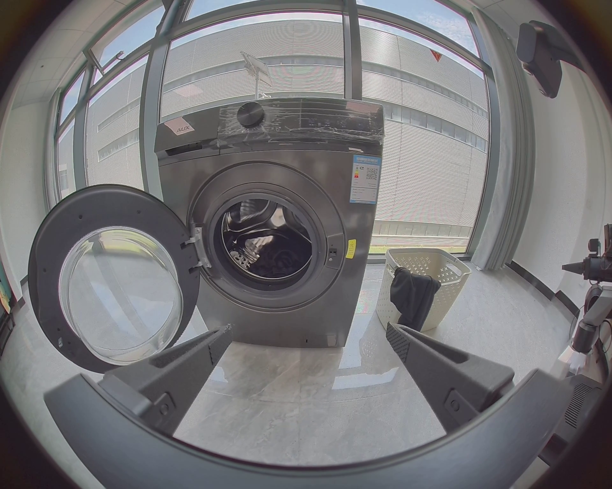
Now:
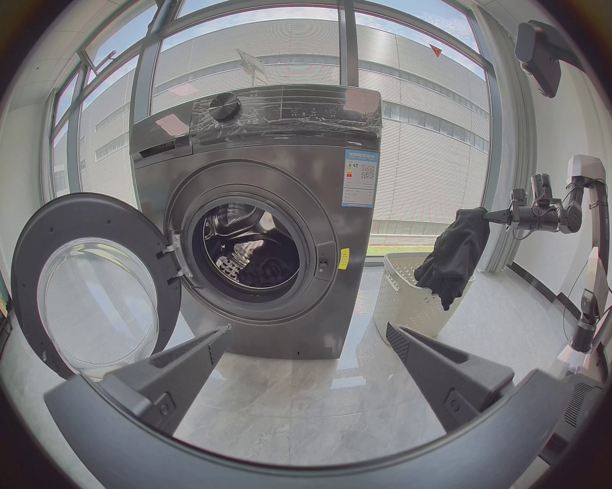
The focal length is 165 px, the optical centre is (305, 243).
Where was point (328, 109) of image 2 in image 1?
[340, 120]
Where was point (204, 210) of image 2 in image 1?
[227, 205]
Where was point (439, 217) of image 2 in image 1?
[439, 218]
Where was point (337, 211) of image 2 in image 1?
[345, 207]
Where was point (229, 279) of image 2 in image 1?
[244, 271]
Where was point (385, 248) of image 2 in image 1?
[387, 247]
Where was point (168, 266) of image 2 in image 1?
[190, 256]
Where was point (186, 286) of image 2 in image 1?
[204, 276]
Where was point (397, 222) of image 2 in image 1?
[398, 221]
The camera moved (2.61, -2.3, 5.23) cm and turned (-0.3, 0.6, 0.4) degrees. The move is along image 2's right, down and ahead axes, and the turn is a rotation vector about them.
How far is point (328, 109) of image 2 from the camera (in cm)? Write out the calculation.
Match in image 1: (340, 120)
Lens distortion: too large to triangulate
Estimated depth ≈ 24.1 cm
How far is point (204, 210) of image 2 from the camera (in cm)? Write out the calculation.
Match in image 1: (227, 205)
Lens distortion: too large to triangulate
Estimated depth ≈ 33.1 cm
